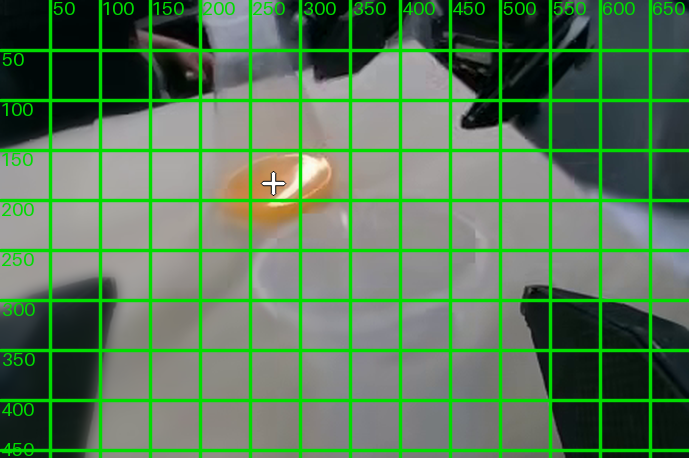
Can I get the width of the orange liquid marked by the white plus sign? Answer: Width-wise, the orange liquid marked by the white plus sign comes in at 5.3cm.
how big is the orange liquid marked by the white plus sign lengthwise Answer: Measured end to end, the orange liquid marked by the white plus sign is approximately 8.8cm.
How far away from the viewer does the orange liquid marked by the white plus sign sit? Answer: Along the camera's viewing axis, the orange liquid marked by the white plus sign is 47.4cm out.
